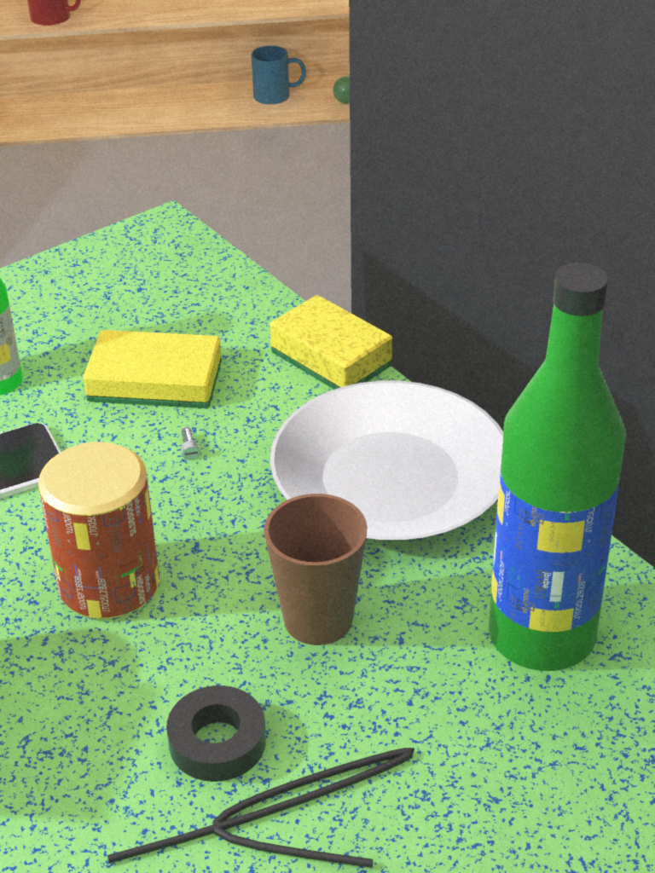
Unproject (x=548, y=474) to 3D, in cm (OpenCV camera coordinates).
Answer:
(13.6, 2.3, 93.6)

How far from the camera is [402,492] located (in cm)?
118.5

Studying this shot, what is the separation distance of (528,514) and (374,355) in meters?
0.352

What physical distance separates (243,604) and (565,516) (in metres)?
0.266

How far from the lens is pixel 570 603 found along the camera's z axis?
1008 mm

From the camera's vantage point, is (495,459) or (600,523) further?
(495,459)

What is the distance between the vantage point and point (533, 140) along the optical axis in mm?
1400

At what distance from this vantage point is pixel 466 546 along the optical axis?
1.145m

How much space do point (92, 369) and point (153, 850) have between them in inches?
18.18

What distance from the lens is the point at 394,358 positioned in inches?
69.28

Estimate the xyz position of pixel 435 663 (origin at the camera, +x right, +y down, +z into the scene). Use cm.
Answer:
(7.5, 15.7, 105.8)

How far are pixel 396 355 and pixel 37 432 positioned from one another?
0.608 m

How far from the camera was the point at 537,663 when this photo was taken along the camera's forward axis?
1.047 metres

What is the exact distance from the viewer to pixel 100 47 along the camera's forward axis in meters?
3.202

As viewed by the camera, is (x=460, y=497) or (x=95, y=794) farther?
(x=460, y=497)

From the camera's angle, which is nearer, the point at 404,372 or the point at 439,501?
the point at 439,501

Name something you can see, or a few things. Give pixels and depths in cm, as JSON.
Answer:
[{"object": "sponge", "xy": [331, 343], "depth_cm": 128.4}]

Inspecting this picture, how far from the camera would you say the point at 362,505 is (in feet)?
3.853
